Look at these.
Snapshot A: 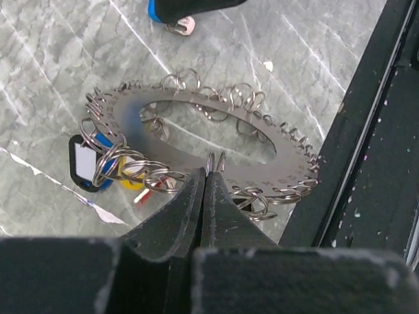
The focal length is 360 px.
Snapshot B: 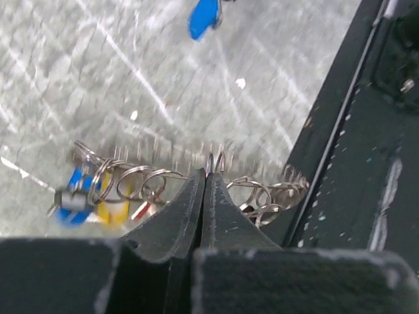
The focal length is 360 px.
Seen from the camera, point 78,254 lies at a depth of 3.5cm.
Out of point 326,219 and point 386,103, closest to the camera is point 326,219.
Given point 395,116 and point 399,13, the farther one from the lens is point 399,13.
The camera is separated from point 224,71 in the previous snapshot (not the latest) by 29.5cm.
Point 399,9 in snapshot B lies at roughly 43.4cm from the camera.
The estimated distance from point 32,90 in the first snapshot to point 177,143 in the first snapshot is 10.9cm.
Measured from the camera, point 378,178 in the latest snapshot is 34.1cm away.
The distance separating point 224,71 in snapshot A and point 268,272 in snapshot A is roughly 27.5cm.
